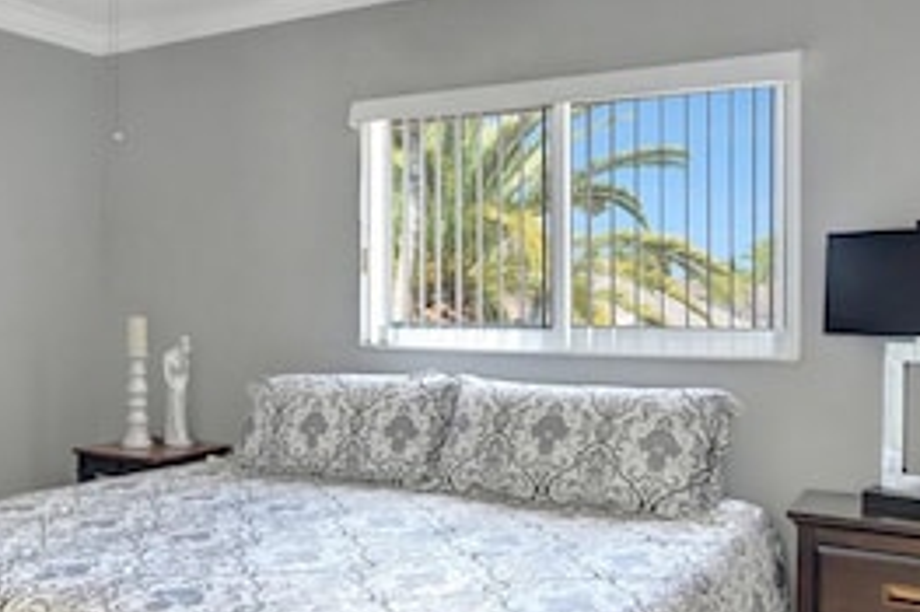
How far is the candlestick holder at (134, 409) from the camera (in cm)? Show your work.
Endpoints: (143, 357), (135, 450)
True size: about 39.4 cm
Apparent size = sqrt((143 - 135)^2 + (450 - 357)^2) = 93 px
Focal length: about 1030 px
Distance = focal length * true size / apparent size = 1030 * 39.4 / 93 = 436.4 cm
